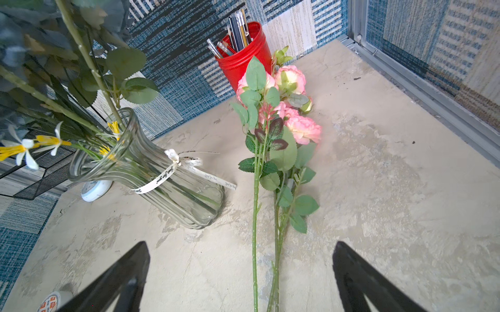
From the camera's view, which way would the vase seen at (x=188, y=196) have to be slid to move it away from the gripper, right or left? Answer: left
With y measured upward from the image's bottom edge, which of the vase seen at (x=188, y=196) or the flower stem seen at (x=66, y=15) comes first when sorting by y descending? Answer: the flower stem
Stretching a string straight from the camera to each, which of the flower stem seen at (x=66, y=15) or the vase seen at (x=188, y=196) needs less string? Answer: the flower stem
Turn the image a quarter turn anticlockwise: which of the flower stem seen at (x=66, y=15) or the vase seen at (x=188, y=196) is then nearer the right-hand edge? Answer: the vase
Which side should I shove the flower stem seen at (x=66, y=15) from, left or right, so it slides out of the frame across the closer side edge? Answer: right
From the camera's view, does putting your hand on the right side of the vase seen at (x=188, y=196) and pushing move the vase seen at (x=188, y=196) toward the flower stem seen at (x=66, y=15)? Answer: yes
